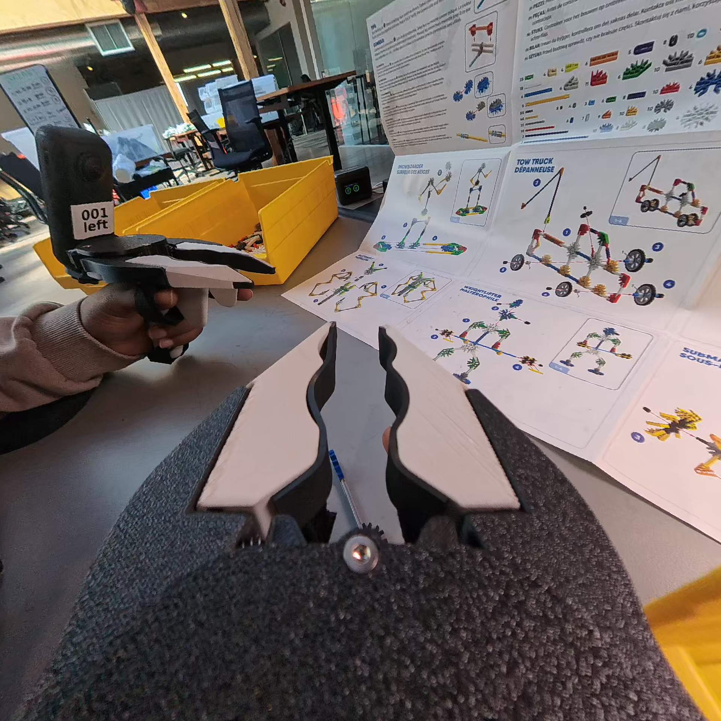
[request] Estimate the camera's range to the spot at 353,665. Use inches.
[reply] approx. 1.6 inches
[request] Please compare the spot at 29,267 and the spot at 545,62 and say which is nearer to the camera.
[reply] the spot at 545,62
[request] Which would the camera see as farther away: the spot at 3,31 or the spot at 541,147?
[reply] the spot at 3,31
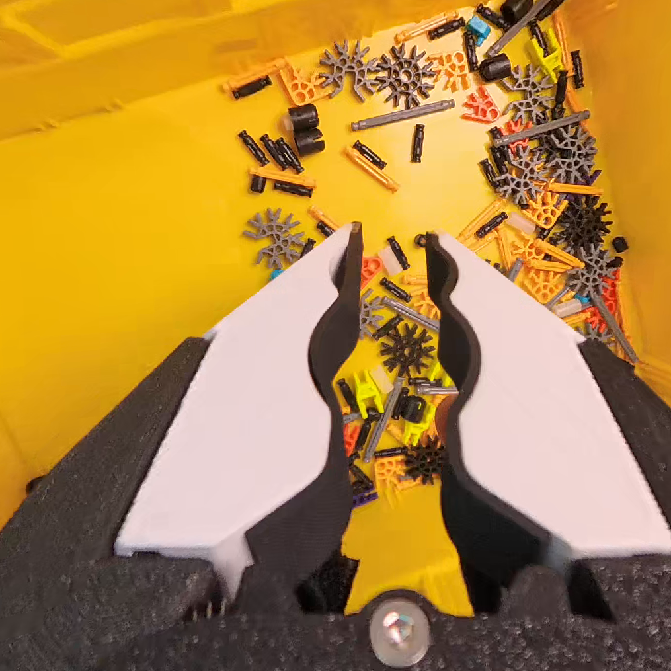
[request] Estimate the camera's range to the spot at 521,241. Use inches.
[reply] approx. 8.4 inches
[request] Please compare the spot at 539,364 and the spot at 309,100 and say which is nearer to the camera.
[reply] the spot at 539,364
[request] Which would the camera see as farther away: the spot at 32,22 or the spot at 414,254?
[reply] the spot at 414,254
